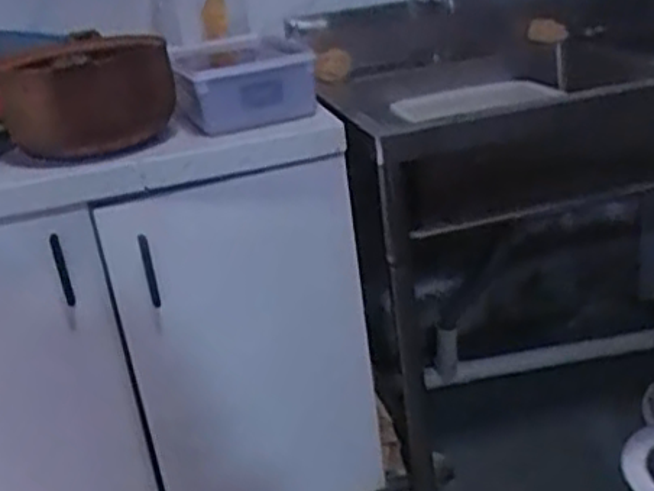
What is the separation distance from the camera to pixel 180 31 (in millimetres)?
1608

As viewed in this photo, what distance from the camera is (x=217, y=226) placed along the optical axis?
1241mm

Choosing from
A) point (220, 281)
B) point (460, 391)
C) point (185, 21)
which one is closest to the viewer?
point (220, 281)

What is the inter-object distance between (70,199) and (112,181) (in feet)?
0.247

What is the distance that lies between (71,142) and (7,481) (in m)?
0.645

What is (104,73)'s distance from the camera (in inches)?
43.22

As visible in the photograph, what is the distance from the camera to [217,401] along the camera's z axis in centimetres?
137.3

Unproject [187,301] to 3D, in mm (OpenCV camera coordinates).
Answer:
(-215, 87, 1288)

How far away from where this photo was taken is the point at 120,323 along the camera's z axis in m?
1.318

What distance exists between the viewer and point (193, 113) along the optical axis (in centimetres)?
126.3

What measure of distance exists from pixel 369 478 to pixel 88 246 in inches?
25.13

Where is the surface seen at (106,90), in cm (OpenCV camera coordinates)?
(-28.9, -20.3, 109.9)

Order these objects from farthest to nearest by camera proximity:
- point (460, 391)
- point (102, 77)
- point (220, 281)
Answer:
point (460, 391) > point (220, 281) > point (102, 77)

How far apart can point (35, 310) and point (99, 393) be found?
0.555ft

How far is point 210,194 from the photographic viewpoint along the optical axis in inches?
48.13

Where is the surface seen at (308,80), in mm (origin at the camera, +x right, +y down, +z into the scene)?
(-27, -250, 1268)

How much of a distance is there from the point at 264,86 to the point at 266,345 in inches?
15.96

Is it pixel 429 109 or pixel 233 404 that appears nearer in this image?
pixel 233 404

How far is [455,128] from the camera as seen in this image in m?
1.359

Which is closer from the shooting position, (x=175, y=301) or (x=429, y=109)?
(x=175, y=301)

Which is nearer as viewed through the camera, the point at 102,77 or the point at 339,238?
the point at 102,77

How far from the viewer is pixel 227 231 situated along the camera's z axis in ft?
4.087

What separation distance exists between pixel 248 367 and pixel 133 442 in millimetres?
250
